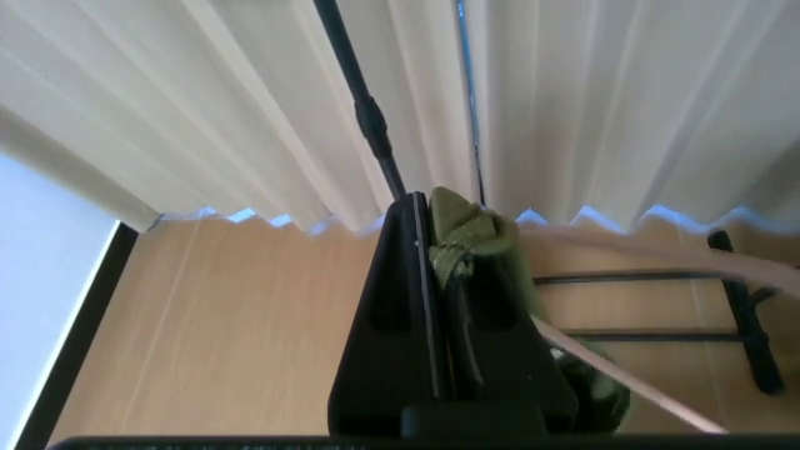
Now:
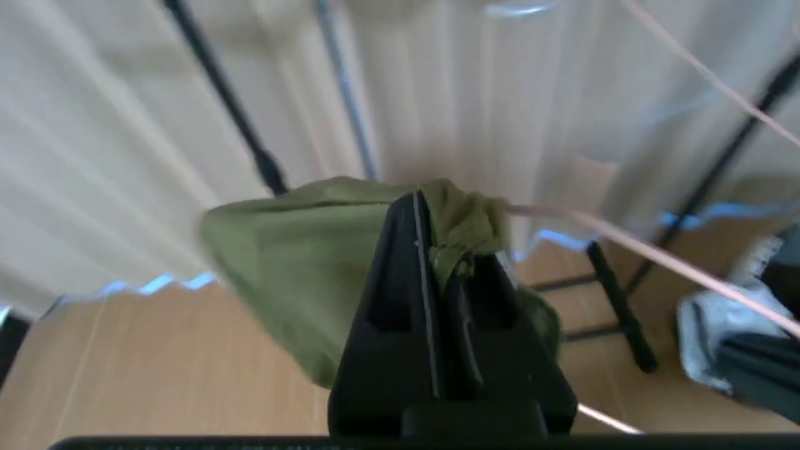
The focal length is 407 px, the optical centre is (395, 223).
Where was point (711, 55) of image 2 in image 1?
out of view
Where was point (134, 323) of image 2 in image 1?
[221, 248]
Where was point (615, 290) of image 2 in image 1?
[740, 293]
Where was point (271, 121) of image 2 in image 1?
[371, 59]
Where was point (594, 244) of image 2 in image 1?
[720, 232]
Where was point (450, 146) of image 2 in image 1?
[572, 104]
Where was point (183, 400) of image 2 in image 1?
[260, 328]
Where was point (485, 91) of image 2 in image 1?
[633, 38]
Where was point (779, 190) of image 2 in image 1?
out of view
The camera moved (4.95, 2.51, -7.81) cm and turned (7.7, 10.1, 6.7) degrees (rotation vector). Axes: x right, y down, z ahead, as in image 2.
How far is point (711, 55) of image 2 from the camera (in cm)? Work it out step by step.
Match in image 1: out of view, so can't triangulate
Estimated depth ≈ 77.6 cm
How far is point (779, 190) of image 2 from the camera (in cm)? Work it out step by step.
Match in image 1: out of view, so can't triangulate
Estimated depth ≈ 118.6 cm
